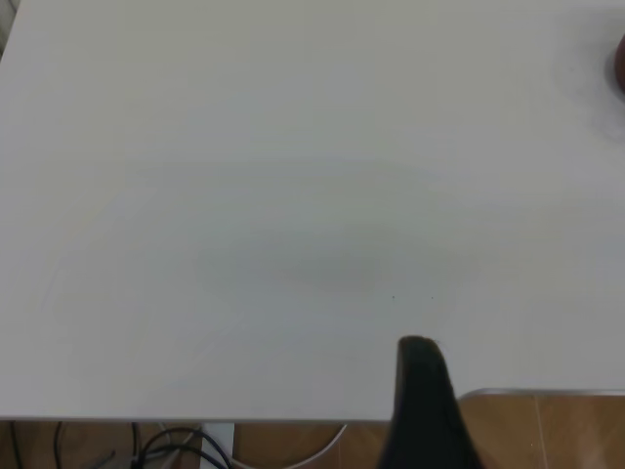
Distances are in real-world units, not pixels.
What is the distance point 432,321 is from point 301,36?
0.325 m

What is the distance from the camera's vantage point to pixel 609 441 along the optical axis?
1.131m

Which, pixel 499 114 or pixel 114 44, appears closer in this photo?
pixel 499 114

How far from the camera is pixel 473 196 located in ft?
1.744

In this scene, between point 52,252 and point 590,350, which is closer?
point 590,350

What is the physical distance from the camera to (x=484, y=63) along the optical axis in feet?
1.958

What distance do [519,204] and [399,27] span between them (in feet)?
0.748

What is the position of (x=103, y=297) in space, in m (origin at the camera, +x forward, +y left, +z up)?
(0.496, 0.178, -0.046)

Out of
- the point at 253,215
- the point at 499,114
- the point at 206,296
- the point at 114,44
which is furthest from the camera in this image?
the point at 114,44

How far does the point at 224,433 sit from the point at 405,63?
77.7 cm

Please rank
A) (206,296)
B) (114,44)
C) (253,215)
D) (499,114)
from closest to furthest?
(206,296) → (253,215) → (499,114) → (114,44)

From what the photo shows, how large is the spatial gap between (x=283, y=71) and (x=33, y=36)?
0.262 metres

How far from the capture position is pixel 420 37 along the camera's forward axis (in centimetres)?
61.3

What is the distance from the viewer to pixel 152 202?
0.534m

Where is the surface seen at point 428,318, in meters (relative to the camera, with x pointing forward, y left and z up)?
(0.484, -0.088, -0.062)

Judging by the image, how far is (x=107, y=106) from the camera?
0.580 metres

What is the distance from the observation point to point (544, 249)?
1.666 feet

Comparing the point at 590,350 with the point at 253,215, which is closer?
the point at 590,350

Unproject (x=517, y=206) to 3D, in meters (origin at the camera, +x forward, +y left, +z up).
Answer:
(0.527, -0.173, 0.031)

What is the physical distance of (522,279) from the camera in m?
0.497

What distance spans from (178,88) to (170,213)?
5.47 inches

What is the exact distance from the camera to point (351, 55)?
0.604 meters

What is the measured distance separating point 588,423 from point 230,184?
3.062ft
